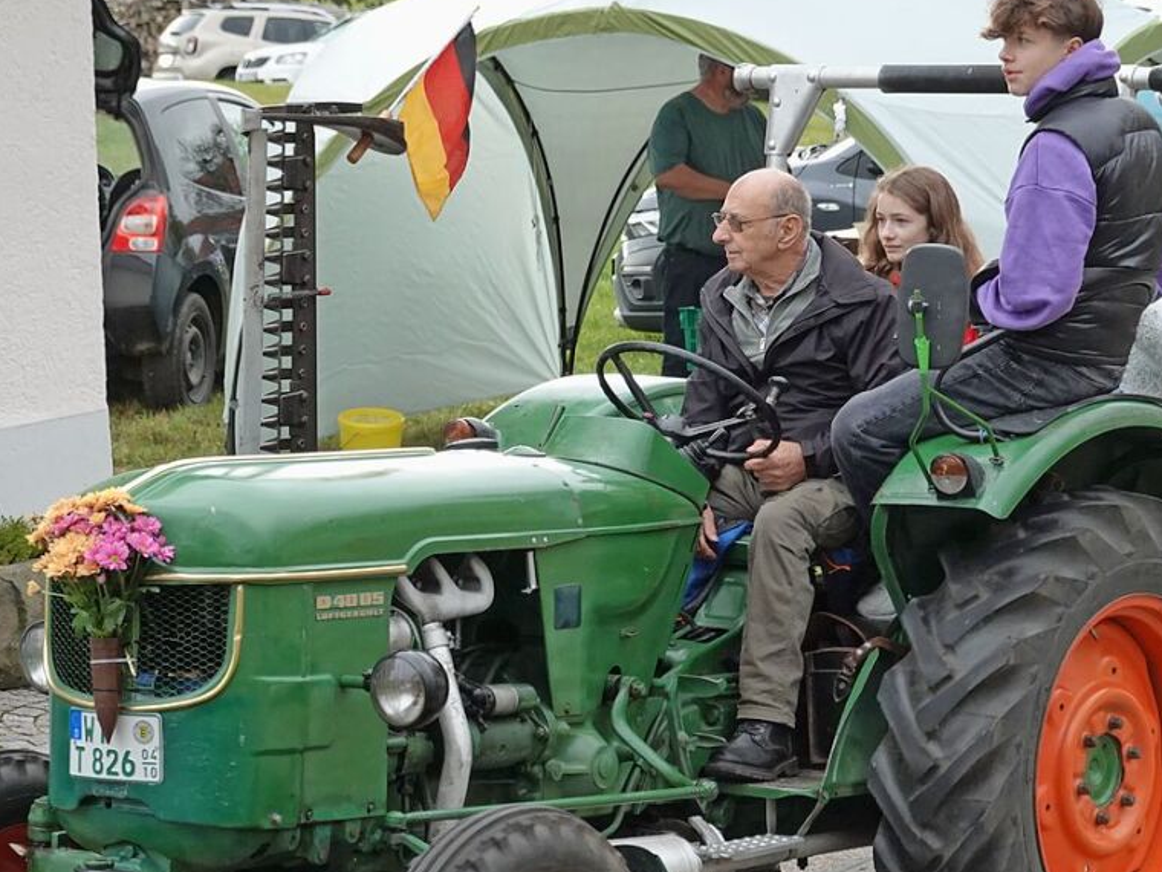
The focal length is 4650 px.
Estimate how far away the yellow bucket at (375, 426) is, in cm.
2038.6
